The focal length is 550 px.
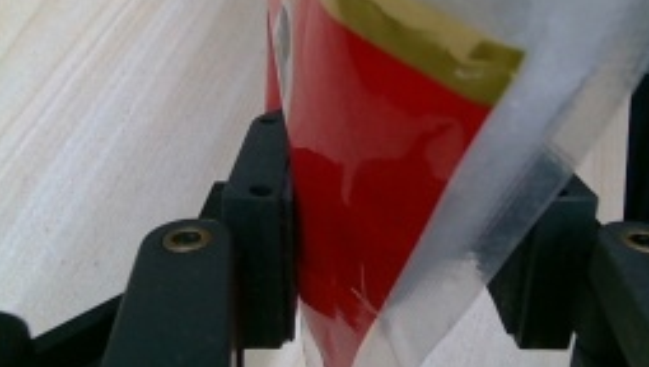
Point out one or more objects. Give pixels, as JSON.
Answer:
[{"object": "bag", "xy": [385, 105]}]

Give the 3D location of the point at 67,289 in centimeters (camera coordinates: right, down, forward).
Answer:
(-8.0, 3.3, 17.8)

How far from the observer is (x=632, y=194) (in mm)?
324

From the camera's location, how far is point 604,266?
7.2cm

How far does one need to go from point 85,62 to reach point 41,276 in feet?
0.278

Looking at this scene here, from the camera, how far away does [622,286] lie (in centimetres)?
6.6

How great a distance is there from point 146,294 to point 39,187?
14.6 centimetres

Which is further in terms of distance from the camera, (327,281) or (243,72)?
(243,72)

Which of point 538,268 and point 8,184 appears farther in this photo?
point 8,184

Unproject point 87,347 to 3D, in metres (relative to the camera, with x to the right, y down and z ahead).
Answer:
(-0.029, 0.020, 0.069)

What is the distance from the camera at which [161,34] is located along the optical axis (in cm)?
22.7

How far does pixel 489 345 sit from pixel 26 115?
0.183 metres

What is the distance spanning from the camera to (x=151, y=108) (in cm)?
21.1

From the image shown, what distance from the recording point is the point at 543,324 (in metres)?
0.086

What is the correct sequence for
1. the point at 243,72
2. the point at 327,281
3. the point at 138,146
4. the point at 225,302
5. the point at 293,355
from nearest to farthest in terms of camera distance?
the point at 225,302 < the point at 327,281 < the point at 293,355 < the point at 138,146 < the point at 243,72

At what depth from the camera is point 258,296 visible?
0.086 m

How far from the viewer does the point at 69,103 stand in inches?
8.15
